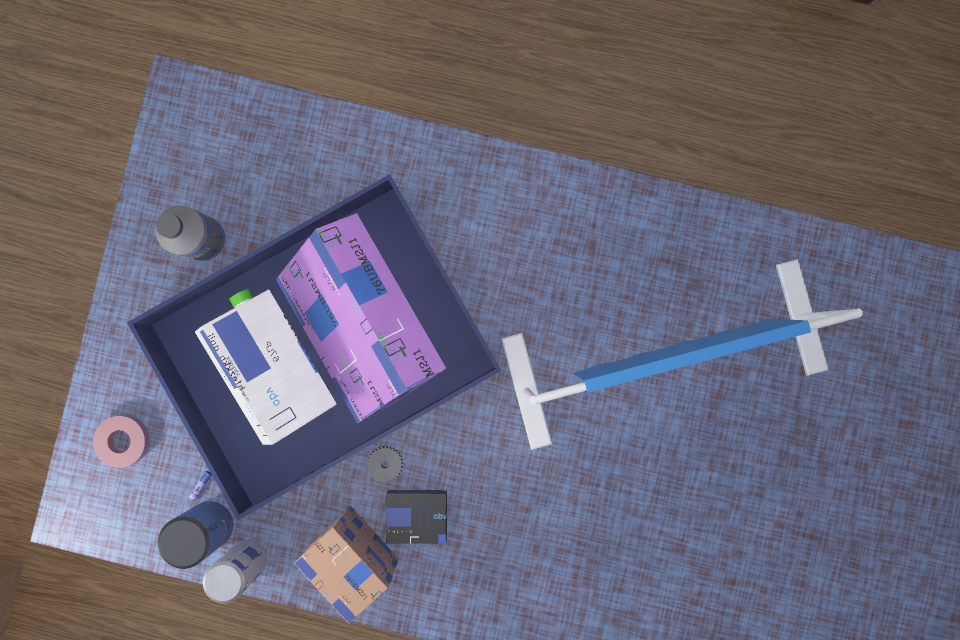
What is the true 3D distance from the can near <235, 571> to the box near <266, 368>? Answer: 26 cm.
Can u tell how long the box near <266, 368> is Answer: 17 cm.
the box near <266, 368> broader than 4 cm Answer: Yes.
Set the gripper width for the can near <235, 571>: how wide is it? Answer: 5 cm.
